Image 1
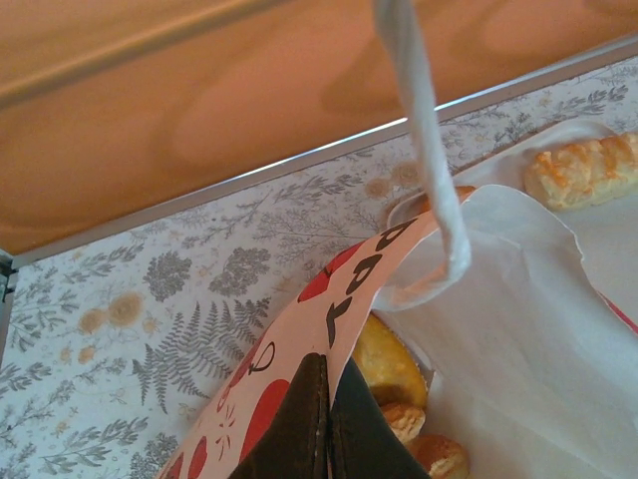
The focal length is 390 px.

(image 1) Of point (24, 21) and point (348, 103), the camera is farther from point (348, 103).
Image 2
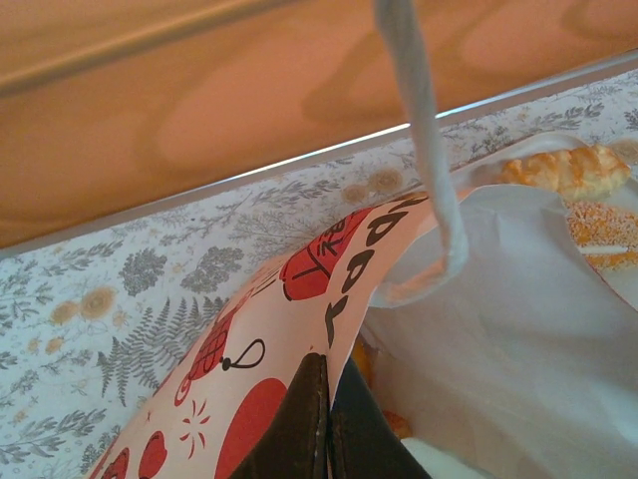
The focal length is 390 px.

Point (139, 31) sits 377 mm from the camera.
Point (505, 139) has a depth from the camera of 460 mm.
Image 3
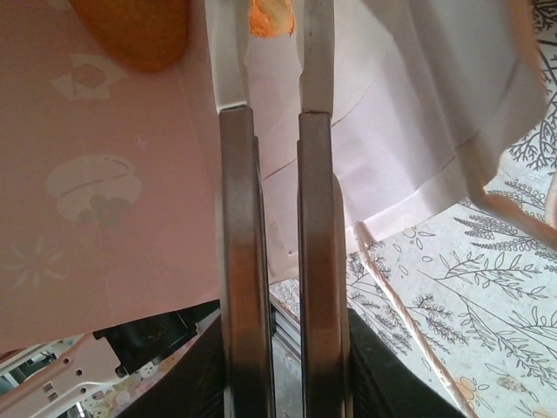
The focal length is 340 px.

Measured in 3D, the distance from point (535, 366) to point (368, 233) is 101 mm.
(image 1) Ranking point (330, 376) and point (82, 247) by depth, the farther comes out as point (82, 247).
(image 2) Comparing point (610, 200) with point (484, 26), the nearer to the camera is point (610, 200).
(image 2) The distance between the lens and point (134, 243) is 477 mm.
